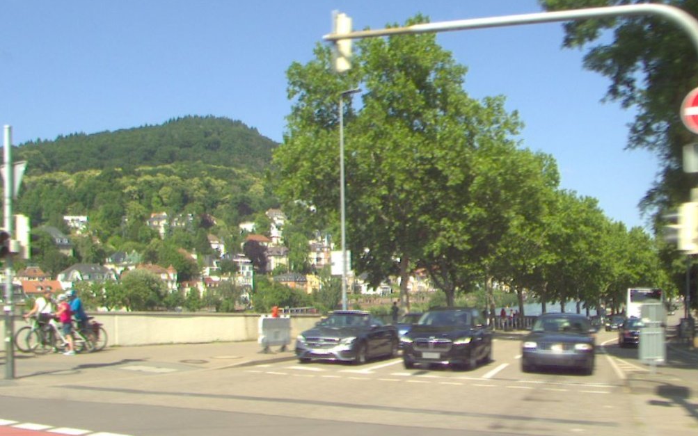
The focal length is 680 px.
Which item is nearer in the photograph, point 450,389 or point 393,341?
point 450,389

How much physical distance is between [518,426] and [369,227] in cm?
3253

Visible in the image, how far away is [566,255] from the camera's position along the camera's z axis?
2115 inches

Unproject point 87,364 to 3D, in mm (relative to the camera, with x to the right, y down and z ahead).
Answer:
(-5990, 3256, 15965)

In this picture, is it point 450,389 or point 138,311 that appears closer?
point 450,389

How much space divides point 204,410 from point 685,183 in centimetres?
1985

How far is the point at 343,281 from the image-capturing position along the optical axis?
83.8 feet

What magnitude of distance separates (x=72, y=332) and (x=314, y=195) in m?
17.7

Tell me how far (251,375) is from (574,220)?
140 ft

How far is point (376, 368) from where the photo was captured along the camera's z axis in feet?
55.4

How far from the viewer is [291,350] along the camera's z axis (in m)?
21.0

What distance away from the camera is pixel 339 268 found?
85.4ft

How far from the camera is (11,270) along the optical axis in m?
14.0

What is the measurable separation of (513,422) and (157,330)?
57.6 feet

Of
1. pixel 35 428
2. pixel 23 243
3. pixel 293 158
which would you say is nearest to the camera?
pixel 35 428

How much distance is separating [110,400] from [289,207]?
25099 mm

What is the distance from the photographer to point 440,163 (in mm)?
32478

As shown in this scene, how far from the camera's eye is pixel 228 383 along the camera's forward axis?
13.3 metres

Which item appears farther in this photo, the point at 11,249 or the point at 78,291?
the point at 78,291

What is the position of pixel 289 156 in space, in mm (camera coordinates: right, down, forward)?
(-2998, -2938, 35830)

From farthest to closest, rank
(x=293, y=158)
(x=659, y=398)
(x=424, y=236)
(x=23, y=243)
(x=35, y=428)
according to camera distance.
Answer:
(x=424, y=236), (x=293, y=158), (x=23, y=243), (x=659, y=398), (x=35, y=428)

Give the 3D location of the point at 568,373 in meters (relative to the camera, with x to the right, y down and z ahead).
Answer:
(5.49, 3.70, 16.40)

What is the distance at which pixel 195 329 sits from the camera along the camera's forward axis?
25.4m
